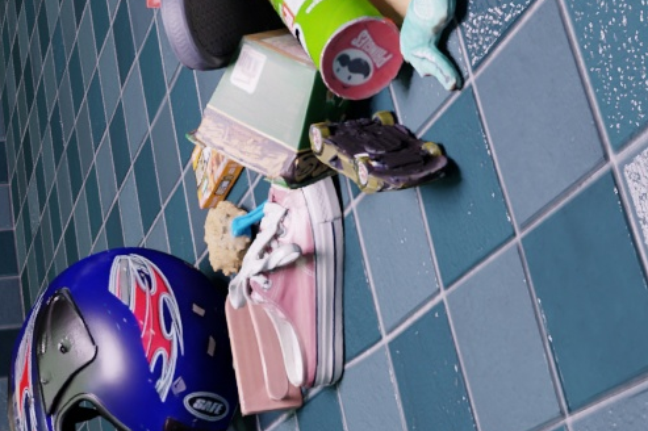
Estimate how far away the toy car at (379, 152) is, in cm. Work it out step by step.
Opposite edges: (325, 165), (439, 144)
Physical span across the view ~ 9.2 cm
Span in the image = sqrt((439 - 325)**2 + (165 - 144)**2) = 116 px
Focal length ~ 1210 px
Depth = focal length * physical span / span in the image = 1210 * 9.2 / 116 = 96.0 cm
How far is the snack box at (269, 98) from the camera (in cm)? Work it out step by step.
Opposite edges: (294, 36), (228, 157)
Physical span across the view ~ 12.0 cm
Span in the image = sqrt((294 - 228)**2 + (157 - 36)**2) = 138 px
Depth = focal length * physical span / span in the image = 1210 * 12.0 / 138 = 105.2 cm
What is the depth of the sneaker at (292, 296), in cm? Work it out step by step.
Opposite edges: (292, 187), (295, 387)
Physical span across the view ~ 18.7 cm
Span in the image = sqrt((295 - 292)**2 + (387 - 187)**2) = 200 px
Depth = focal length * physical span / span in the image = 1210 * 18.7 / 200 = 113.1 cm
